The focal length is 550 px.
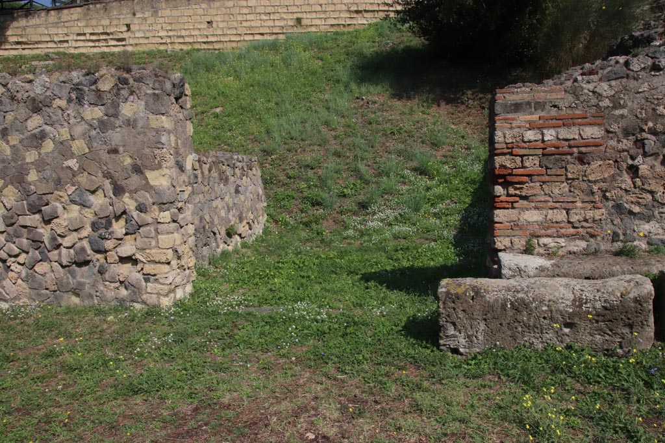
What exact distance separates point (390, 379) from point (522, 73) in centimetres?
1217

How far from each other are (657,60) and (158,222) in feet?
17.0

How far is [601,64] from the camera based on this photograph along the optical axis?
18.4ft

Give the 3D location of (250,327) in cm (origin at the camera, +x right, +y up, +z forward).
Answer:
(-74, -95, 495)

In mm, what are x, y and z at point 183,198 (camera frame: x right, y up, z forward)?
(-1605, 252, 5922)

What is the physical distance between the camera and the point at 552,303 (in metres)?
4.02

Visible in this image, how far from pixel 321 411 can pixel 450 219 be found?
576 centimetres

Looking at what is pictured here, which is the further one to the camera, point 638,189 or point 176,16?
point 176,16

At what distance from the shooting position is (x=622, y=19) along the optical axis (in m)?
12.1

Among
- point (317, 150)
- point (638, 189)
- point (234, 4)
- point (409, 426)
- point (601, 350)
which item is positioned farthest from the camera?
point (234, 4)

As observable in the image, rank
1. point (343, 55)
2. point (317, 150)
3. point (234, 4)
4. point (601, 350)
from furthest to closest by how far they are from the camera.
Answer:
point (234, 4), point (343, 55), point (317, 150), point (601, 350)

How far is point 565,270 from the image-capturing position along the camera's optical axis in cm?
466

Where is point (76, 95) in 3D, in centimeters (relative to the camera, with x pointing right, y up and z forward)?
(-268, 132, 575)

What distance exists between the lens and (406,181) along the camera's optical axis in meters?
10.3

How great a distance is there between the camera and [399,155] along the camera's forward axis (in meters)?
11.3

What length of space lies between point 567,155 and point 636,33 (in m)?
2.02

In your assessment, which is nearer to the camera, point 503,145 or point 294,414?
point 294,414

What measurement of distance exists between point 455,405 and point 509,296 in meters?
0.97

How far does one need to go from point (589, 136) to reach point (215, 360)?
3.99 meters

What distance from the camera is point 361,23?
64.2 feet

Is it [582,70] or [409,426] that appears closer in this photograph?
[409,426]

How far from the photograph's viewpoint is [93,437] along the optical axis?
11.1 ft

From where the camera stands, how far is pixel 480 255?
7117 millimetres
